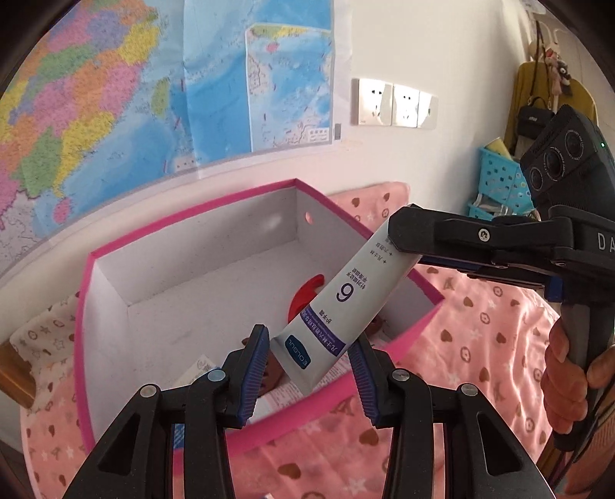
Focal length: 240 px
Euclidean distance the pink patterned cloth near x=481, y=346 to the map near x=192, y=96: 46.2 cm
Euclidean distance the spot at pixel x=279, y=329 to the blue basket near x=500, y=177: 81.5 cm
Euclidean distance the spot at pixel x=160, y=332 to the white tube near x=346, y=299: 25.5 cm
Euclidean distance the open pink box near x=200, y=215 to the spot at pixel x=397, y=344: 24.9 cm
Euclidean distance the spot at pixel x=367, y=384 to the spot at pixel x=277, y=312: 20.5 cm
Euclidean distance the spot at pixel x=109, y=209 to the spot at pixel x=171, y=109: 14.3 cm
